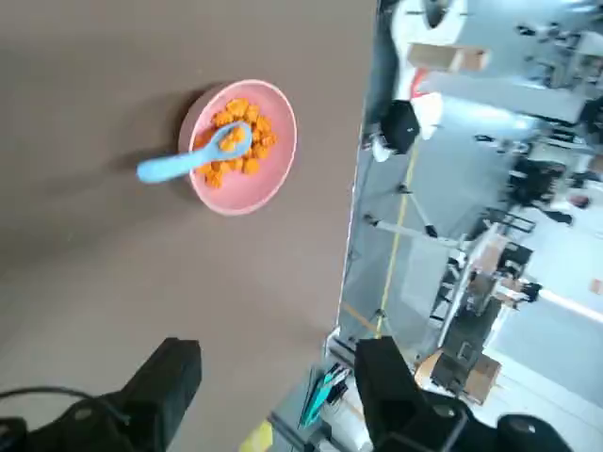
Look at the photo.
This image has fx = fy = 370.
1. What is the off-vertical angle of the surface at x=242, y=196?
21°
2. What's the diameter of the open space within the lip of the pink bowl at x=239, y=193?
5.1 inches
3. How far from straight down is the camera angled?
57°
